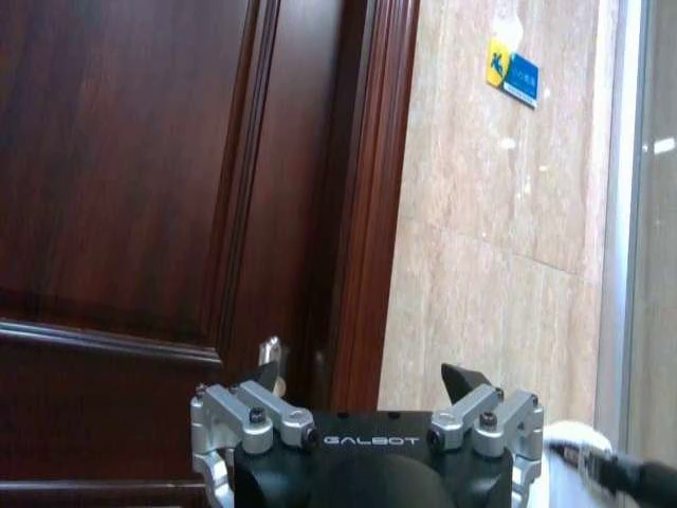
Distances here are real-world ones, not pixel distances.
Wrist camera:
Straight-line distance, the spot at (532,148) to the spot at (587,359): 0.323 m.
In camera coordinates, the spot at (548,344) has a depth of 0.614 m.
Relative to the camera, the spot at (42,416) sits at a depth of 0.414 m.
In this image, the depth of the spot at (397,127) is roughly 0.488 m.
